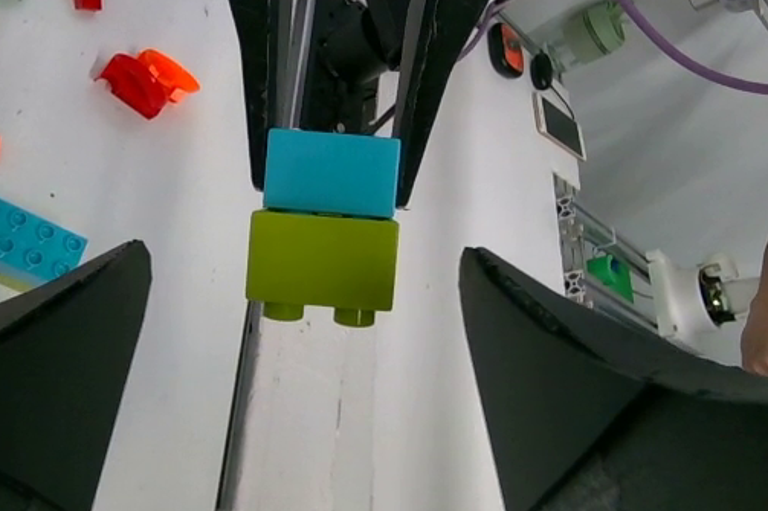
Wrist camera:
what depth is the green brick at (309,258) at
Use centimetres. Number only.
13.7
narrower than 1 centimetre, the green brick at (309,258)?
no
